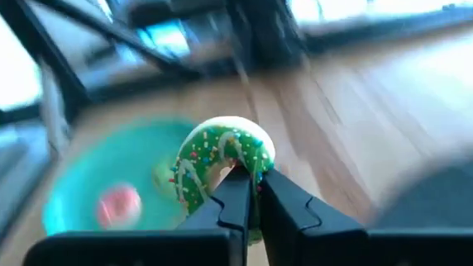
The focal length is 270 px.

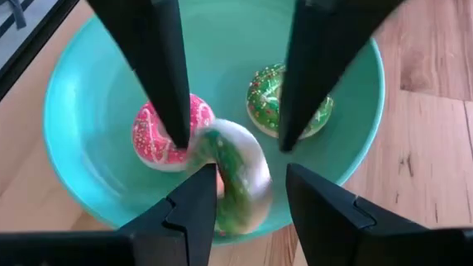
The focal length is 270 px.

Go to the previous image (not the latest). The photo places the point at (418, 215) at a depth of 23.0 cm.
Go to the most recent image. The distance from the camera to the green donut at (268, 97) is 14.9 cm.
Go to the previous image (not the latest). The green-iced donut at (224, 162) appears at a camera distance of 10.7 cm.
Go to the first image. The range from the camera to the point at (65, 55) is 42.8 cm.
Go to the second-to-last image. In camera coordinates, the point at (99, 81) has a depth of 50.5 cm.
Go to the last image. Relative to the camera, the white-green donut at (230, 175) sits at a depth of 10.4 cm.
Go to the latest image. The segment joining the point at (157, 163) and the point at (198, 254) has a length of 7.9 cm.
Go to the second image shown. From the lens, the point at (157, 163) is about 14.3 cm away.
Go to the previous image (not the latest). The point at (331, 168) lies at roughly 28.6 cm from the camera.
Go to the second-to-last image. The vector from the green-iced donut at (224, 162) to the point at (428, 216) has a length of 21.2 cm.
